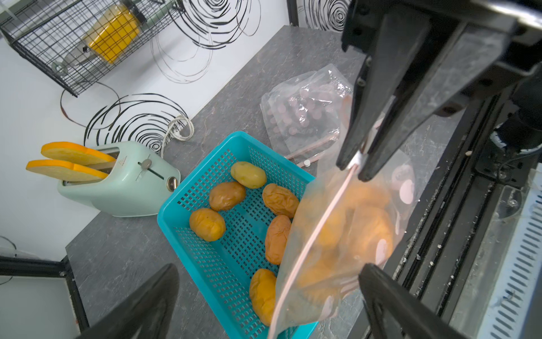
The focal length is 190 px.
Question: Which side of the fingers is the teal basket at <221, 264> on, and how far over?
Answer: 0.101 metres left.

Question: Which side of the fingers is the yellow-orange potato at <228, 193> on, and how far over?
Answer: 0.093 metres left.

Question: Along the approach direction, how far is the teal basket past the fingertips?
Answer: About 0.211 metres.

